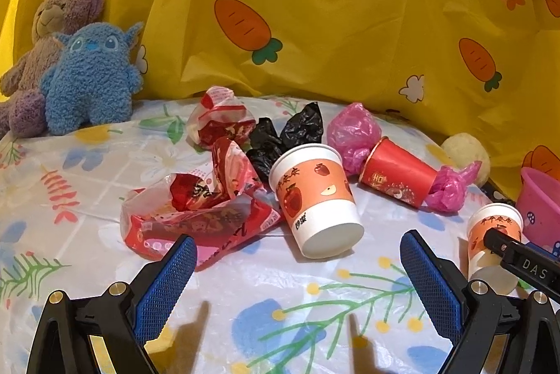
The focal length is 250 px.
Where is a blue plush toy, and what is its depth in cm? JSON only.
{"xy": [92, 85], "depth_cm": 28.4}
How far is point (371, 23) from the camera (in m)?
0.378
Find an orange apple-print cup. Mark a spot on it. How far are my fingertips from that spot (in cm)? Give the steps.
Where the fingertips would meet: at (297, 232), depth: about 13.1 cm
Orange apple-print cup: at (307, 179), depth: about 20.2 cm
Forward = object depth - fingertip depth = 20.2 - 13.1 = 7.1 cm
Right of the fingertips: about 0.7 cm
Down from the fingertips: about -2.4 cm
Total distance = sqrt(forward^2 + right^2 + down^2) = sqrt(7.1^2 + 0.7^2 + (-2.4)^2) = 7.5 cm
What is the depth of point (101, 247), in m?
0.158
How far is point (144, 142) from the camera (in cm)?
30.7
